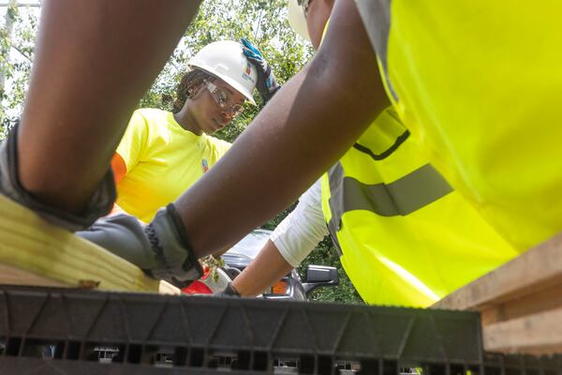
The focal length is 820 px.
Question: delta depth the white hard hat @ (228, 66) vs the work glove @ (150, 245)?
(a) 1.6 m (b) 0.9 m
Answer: a

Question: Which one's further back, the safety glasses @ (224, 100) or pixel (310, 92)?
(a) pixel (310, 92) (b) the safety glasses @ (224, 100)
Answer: b

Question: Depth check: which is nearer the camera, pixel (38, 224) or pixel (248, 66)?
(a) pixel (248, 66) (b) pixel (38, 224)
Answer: b

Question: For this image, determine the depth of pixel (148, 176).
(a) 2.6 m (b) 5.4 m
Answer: a

